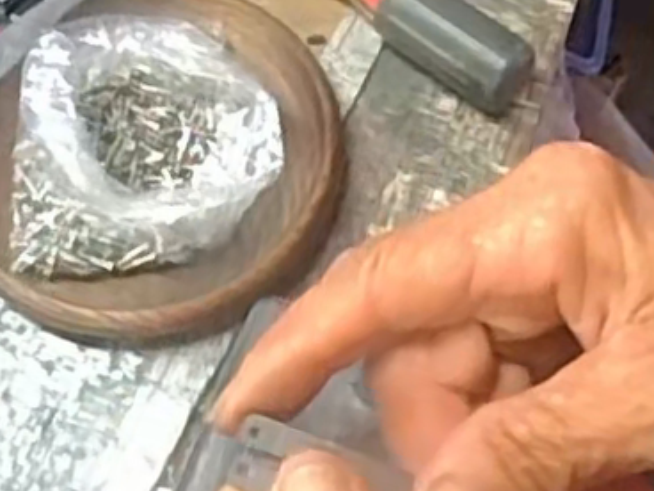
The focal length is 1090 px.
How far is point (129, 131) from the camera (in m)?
0.30
